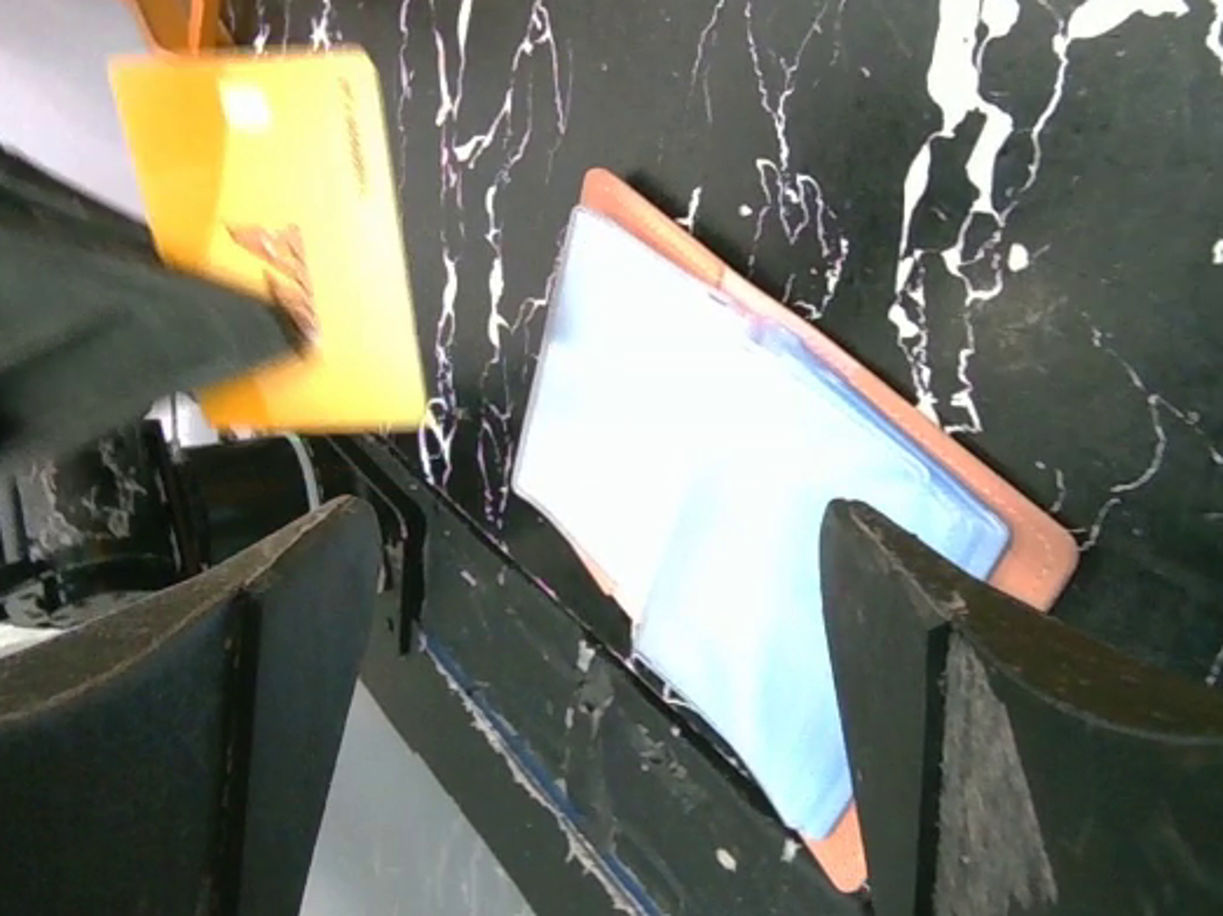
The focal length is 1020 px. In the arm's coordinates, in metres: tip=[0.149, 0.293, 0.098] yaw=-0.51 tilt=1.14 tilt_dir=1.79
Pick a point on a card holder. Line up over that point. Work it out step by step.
Card holder: at (750, 465)
Spot straight below the gripper: (926, 462)
Gap right in the picture: about -0.046 m
Gap up in the picture: about -0.008 m
Picture right, in the arm's axes = (cos(yaw), sin(yaw)) = (cos(-0.51), sin(-0.51)) = (0.873, -0.488)
Picture up, in the arm's axes = (-sin(yaw), cos(yaw)) = (0.488, 0.873)
Move = gap right * picture right + gap up * picture up = -0.046 * (0.873, -0.488) + (-0.008) * (0.488, 0.873) = (-0.044, 0.015) m
Target = tip + move = (0.149, 0.293) + (-0.044, 0.015) = (0.105, 0.308) m
Distance to move = sqrt((-0.044)^2 + 0.015^2) = 0.046 m
Lined up to begin with (within 0.02 m)? 0.046 >= 0.02, so no
